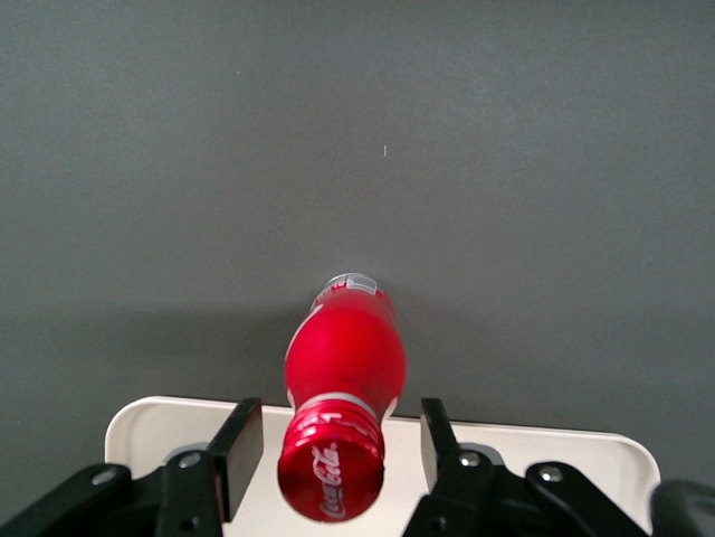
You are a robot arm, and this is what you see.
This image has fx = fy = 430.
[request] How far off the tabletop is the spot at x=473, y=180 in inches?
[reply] roughly 0.0 in
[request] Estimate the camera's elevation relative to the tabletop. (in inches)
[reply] roughly 10.9 in
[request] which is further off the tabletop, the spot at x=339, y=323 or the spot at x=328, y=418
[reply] the spot at x=328, y=418
